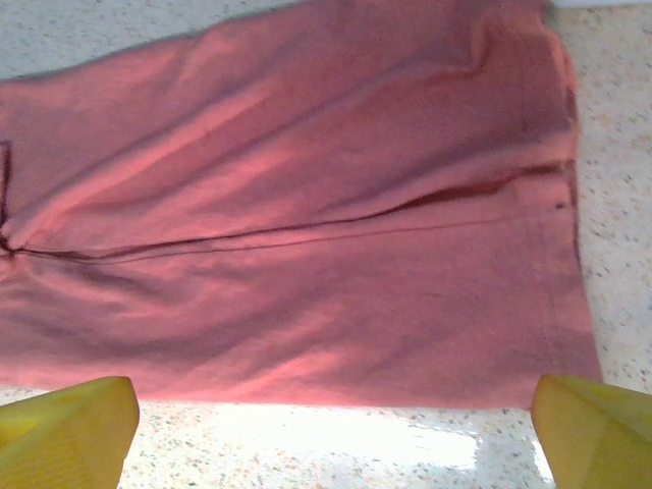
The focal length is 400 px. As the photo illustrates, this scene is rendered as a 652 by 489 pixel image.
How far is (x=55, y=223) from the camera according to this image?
0.294 m

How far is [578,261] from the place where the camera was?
0.656 ft

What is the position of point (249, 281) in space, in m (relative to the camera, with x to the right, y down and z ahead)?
(-0.050, 0.021, 0.256)

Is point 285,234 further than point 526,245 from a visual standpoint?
Yes

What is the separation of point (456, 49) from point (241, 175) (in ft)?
0.475

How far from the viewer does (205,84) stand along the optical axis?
0.261 metres

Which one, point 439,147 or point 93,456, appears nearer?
point 93,456

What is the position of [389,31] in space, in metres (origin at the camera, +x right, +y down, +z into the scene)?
(0.035, -0.123, 0.224)

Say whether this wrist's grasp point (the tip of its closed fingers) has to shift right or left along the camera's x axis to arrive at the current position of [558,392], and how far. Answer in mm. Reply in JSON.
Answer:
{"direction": "right", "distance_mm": 48}

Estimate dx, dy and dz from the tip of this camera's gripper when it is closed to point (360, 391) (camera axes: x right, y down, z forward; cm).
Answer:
(1.8, 5.1, 14.4)

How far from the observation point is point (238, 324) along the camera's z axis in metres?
0.260

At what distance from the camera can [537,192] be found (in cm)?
20.3

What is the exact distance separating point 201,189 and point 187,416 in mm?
156

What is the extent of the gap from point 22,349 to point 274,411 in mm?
224

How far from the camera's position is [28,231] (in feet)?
0.980

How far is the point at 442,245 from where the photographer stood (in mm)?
220

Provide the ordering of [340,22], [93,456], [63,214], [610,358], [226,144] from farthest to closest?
[63,214] → [226,144] → [340,22] → [610,358] → [93,456]

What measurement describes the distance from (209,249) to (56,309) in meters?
0.147

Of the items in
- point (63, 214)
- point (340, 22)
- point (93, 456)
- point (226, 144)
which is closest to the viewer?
point (93, 456)

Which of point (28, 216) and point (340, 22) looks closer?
point (340, 22)

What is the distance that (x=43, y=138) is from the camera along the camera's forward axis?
0.996ft

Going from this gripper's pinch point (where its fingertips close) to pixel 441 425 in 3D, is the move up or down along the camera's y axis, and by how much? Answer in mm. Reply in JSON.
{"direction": "down", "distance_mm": 65}

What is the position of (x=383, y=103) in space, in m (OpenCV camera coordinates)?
(0.032, -0.083, 0.227)

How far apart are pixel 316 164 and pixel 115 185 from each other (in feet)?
0.500

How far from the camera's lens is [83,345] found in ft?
0.986

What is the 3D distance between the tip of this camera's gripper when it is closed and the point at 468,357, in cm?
14.8

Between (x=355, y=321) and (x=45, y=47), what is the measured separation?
311 millimetres
